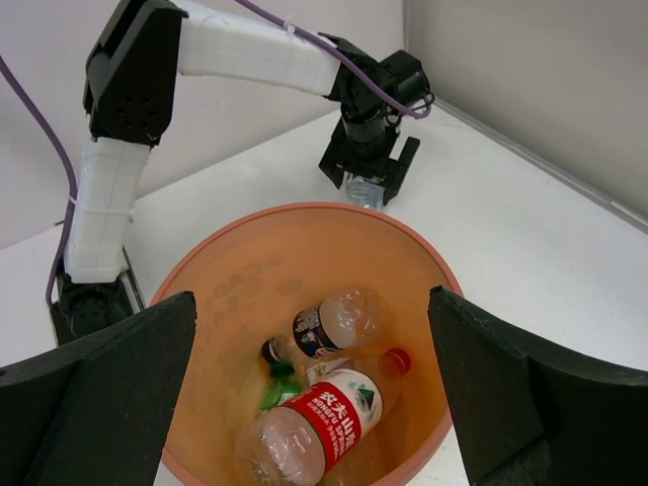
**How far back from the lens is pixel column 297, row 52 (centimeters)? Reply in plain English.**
It's 42.0 cm away.

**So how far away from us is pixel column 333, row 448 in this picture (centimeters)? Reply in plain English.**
About 30.0 cm from the camera.

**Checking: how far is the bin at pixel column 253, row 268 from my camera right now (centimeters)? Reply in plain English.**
39.3 cm, roughly.

